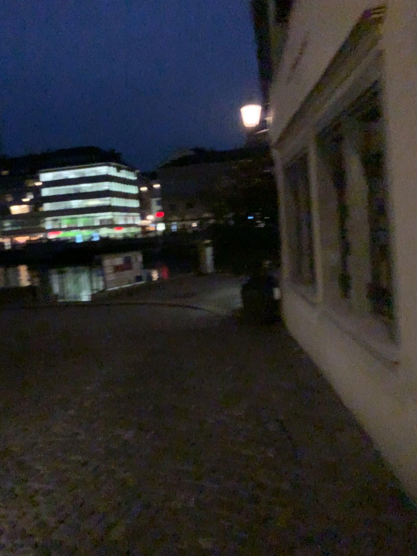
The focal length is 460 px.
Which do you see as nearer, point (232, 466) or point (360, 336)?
point (232, 466)

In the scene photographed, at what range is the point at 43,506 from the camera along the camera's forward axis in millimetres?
2445

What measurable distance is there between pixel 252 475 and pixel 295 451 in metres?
0.40

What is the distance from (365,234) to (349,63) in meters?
1.22

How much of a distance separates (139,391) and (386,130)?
3018 mm

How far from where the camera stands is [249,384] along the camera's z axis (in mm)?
4254

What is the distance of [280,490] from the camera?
2.45m

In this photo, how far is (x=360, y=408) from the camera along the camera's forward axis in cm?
327

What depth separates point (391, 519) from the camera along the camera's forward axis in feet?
7.04

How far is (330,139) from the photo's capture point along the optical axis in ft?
12.7

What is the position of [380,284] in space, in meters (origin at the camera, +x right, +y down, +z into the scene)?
(1.16, 0.08, 3.13)

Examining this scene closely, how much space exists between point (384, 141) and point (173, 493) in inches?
92.3

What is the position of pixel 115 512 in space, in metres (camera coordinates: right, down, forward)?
(-0.47, 1.22, 2.35)

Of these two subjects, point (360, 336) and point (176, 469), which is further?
point (360, 336)

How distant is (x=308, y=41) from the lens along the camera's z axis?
4.11m

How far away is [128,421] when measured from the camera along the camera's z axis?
11.5ft

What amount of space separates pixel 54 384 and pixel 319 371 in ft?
8.55

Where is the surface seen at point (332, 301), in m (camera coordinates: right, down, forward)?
(1.20, 0.29, 4.48)

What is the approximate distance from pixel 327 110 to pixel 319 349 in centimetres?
238

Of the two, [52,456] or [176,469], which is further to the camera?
[52,456]

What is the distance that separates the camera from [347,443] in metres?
2.96
